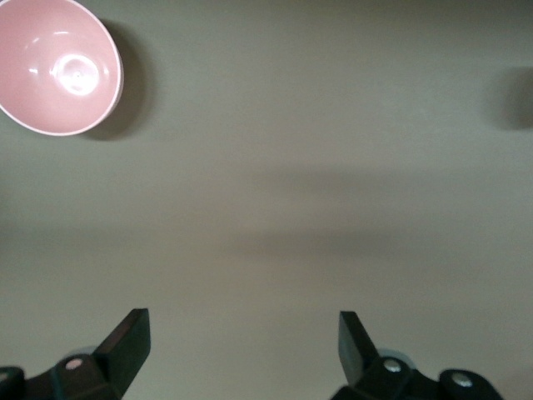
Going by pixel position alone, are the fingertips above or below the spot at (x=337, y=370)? above
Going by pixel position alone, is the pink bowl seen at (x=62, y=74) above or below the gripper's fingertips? above
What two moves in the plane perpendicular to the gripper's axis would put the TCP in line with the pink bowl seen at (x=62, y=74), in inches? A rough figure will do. left by 9 in, up by 7 in
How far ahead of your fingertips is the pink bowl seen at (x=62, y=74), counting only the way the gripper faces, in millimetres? 223 mm
